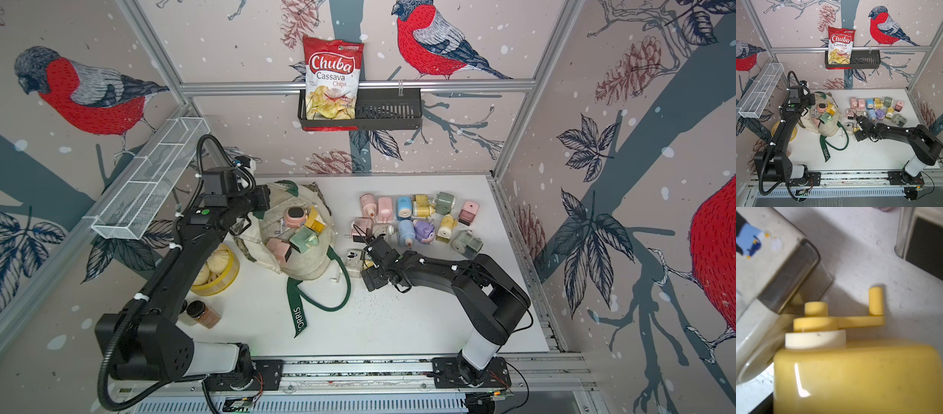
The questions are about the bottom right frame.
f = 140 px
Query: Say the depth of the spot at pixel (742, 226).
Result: About 68 mm.
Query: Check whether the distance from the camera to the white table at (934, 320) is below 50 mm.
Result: No.
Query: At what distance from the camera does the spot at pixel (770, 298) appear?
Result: About 67 mm.
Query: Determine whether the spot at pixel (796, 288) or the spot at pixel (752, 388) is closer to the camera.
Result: The spot at pixel (796, 288).
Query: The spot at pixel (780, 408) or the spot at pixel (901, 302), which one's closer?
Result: The spot at pixel (780, 408).
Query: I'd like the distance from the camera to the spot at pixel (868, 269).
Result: About 108 mm.
